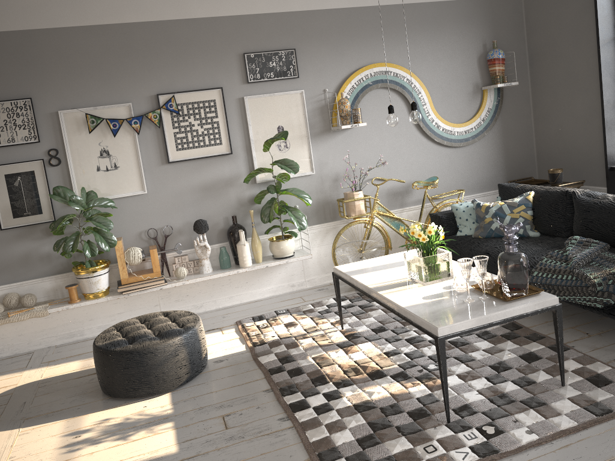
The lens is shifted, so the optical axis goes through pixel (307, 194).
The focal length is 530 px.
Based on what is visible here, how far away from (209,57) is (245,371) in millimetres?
2731

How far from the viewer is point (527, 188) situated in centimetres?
462

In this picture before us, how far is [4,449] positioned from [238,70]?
131 inches

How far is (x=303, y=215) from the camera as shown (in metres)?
4.82

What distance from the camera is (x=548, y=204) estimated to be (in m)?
4.27

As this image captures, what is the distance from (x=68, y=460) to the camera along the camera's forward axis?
2758 mm

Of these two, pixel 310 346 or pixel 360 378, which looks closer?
pixel 360 378

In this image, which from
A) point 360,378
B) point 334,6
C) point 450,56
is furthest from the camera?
point 450,56

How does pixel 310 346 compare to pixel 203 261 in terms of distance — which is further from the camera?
pixel 203 261

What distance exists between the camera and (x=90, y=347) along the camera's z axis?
14.3 ft

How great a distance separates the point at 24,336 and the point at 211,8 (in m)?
3.24

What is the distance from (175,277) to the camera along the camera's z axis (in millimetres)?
4693

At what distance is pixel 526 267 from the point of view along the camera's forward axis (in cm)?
277

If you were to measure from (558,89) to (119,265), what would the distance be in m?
4.56

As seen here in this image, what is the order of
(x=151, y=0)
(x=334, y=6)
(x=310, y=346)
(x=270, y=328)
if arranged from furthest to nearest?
(x=334, y=6), (x=151, y=0), (x=270, y=328), (x=310, y=346)

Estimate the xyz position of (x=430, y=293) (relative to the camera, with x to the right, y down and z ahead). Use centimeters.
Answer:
(71, 57, 304)

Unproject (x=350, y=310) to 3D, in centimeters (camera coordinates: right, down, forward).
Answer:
(35, 95, 434)

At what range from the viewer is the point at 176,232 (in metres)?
4.78

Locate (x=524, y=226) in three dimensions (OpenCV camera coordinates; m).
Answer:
(1.78, 0.27, 4.35)

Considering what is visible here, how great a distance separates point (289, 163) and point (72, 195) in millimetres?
1787

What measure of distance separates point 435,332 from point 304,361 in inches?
48.5

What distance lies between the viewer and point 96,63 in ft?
14.7

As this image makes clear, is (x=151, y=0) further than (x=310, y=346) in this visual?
Yes
